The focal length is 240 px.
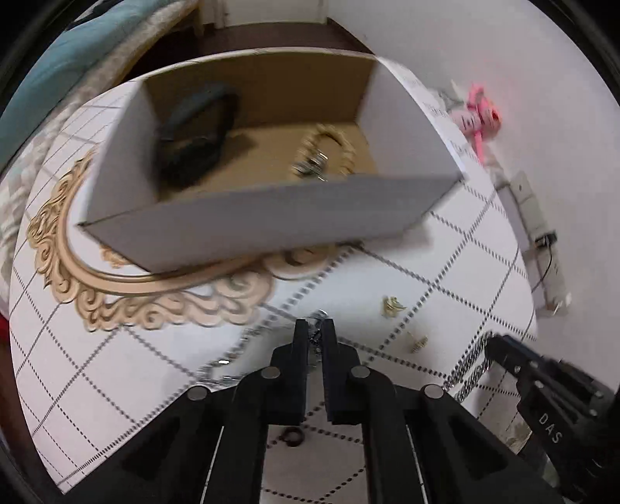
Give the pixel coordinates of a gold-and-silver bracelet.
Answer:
[322, 155]

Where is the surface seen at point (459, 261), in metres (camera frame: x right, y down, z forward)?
(0.112, -0.001, 0.157)

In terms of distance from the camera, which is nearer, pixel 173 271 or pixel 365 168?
pixel 173 271

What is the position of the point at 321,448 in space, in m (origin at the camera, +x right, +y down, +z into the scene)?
(0.005, 0.108, 0.107)

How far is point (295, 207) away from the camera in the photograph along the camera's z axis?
92 millimetres

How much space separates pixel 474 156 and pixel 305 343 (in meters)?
0.26

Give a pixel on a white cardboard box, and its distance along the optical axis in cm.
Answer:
(271, 225), 10.3 cm

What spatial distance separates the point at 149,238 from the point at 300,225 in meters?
0.07

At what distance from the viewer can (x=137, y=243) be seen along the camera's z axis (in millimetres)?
86

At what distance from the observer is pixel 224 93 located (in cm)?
10.8

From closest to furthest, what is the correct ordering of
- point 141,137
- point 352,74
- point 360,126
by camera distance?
point 141,137
point 352,74
point 360,126

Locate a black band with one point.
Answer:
[194, 132]

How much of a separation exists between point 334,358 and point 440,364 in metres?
0.10

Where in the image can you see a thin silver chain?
(316, 341)

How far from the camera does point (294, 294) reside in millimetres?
133

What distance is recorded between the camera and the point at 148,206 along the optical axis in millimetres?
66

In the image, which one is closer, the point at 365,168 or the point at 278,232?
the point at 278,232

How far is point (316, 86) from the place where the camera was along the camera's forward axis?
0.14m

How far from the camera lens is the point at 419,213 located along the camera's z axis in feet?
0.41

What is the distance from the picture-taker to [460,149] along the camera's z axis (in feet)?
0.66

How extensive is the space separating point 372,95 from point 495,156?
0.68 m
